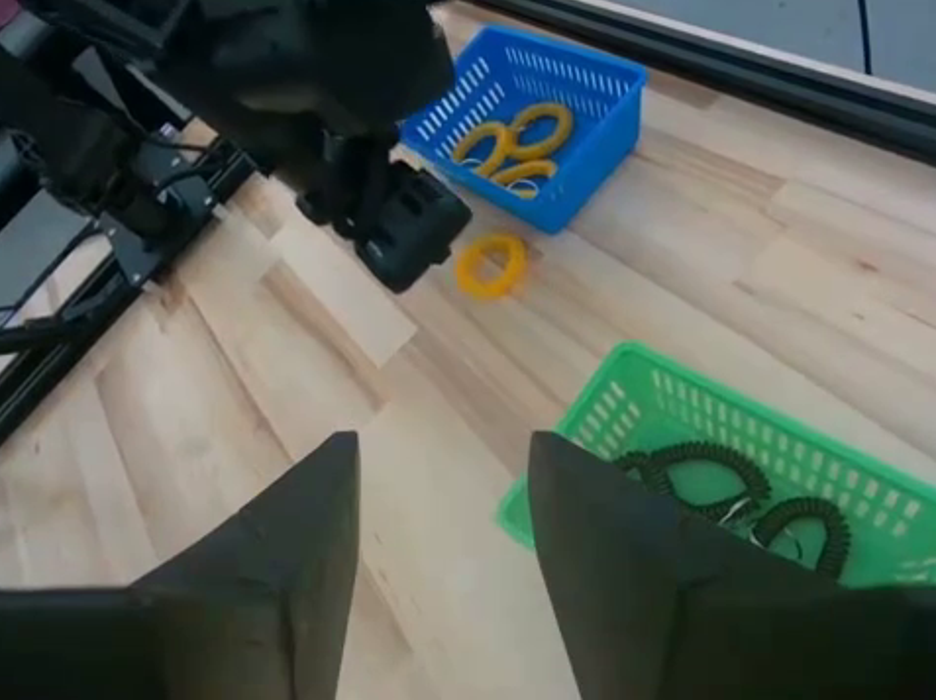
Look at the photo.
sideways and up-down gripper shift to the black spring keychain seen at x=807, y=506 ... Right: 18.2 cm / down: 11.4 cm.
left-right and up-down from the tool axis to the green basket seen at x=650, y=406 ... Right: 13.0 cm / down: 9.3 cm.
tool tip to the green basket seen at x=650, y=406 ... 26.8 cm.
